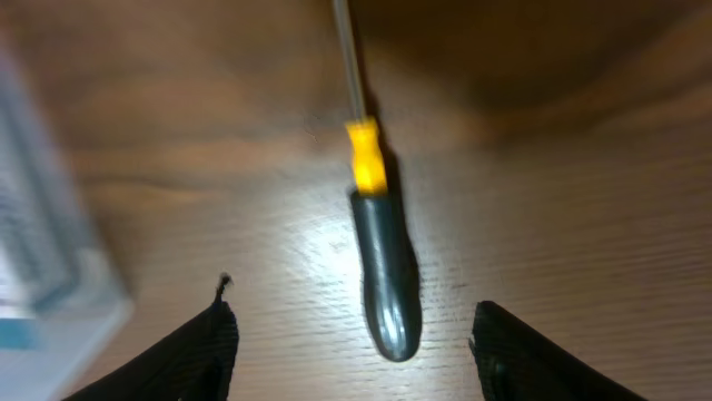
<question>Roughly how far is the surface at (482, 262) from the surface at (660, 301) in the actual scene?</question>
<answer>7.2 cm</answer>
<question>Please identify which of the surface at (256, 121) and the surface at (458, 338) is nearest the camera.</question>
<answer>The surface at (256, 121)</answer>
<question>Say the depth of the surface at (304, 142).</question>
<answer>13.3 cm</answer>
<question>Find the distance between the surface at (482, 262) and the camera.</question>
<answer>14.4 cm</answer>
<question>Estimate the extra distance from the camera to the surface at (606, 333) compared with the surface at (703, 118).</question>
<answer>3.6 cm</answer>
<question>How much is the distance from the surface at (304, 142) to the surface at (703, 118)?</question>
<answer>13.2 cm</answer>
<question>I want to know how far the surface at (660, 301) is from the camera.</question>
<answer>14.2 cm</answer>
